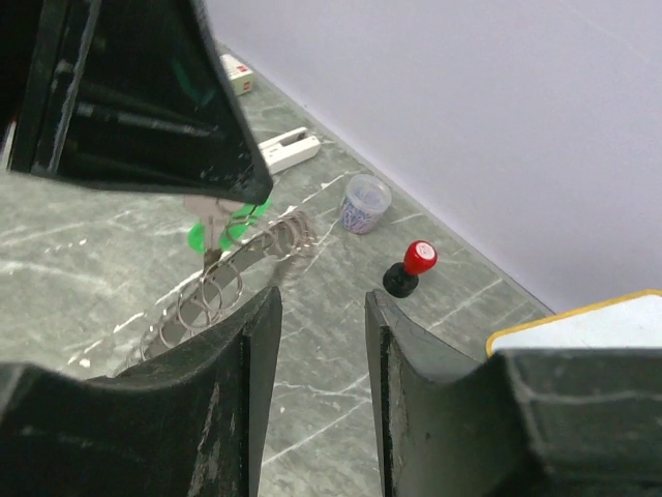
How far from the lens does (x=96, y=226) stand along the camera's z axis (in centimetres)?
42.6

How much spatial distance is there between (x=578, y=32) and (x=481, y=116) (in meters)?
0.136

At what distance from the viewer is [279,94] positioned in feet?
2.214

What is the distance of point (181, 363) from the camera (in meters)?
0.079

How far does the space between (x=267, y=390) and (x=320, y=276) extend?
36.1 cm

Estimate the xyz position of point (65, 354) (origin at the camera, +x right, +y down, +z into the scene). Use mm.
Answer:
(-236, 94, 348)

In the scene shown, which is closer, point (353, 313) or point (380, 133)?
point (353, 313)

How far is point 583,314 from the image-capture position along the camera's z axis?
0.465m

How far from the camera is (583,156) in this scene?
472 millimetres

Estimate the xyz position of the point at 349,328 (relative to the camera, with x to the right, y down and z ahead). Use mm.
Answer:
(12, 93, 458)

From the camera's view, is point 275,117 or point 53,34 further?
point 275,117

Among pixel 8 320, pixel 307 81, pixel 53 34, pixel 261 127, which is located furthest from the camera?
pixel 307 81

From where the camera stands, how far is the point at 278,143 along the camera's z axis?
1.818 ft

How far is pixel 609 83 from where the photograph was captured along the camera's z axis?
42.1 centimetres

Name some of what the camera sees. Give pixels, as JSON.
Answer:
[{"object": "keyring", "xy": [222, 285]}, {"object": "green key", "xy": [197, 238]}]

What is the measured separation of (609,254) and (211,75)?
54.9 cm

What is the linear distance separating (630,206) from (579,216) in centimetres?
5.6

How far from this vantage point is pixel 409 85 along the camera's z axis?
0.561m
